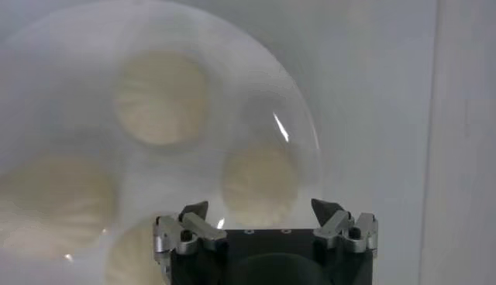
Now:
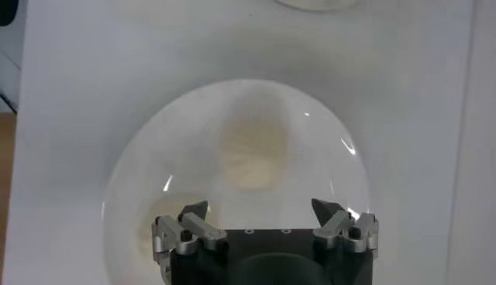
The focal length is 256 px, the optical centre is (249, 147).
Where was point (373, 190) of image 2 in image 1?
[330, 152]
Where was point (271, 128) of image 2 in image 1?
[191, 68]
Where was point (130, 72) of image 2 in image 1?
out of view
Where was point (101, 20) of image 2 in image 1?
out of view
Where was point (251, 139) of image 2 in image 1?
[164, 81]
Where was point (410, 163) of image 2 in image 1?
[374, 120]
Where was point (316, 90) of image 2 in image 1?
[253, 27]
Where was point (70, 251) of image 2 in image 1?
out of view
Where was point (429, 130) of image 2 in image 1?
[396, 83]
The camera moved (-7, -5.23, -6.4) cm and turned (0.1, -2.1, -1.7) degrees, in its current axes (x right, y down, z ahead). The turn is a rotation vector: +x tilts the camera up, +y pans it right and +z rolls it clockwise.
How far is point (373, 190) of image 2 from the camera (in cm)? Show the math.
Match in image 1: (330, 152)
Lens distortion: small
Corrected for the turn = (330, 152) rotated by (-0.1, 2.1, 1.7) degrees = (340, 155)
Shift in y = 155 - 190 = -35 px
Pixels from centre = 155 - 147 = 8 px
Depth = (focal length × move down - pixels from centre × move ahead) / shift = (256 × (-5.23) - 8 × (-6.4)) / (-35) = (-1338.88 - (-51.2)) / (-35) = -1287.68 / (-35) = 36.8 cm
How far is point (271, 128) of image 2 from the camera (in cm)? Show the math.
Match in image 1: (191, 68)
Lens distortion: small
Corrected for the turn = (191, 68) rotated by (-0.1, 2.1, 1.7) degrees = (203, 68)
Shift in x = 203 - 271 = -68 px
Pixels from centre = 203 - 249 = -46 px
Depth = (focal length × move right - pixels from centre × move ahead) / shift = (256 × (-7) - (-46) × (-6.4)) / (-68) = (-1792 - 294.4) / (-68) = -2086.4 / (-68) = 30.7 cm
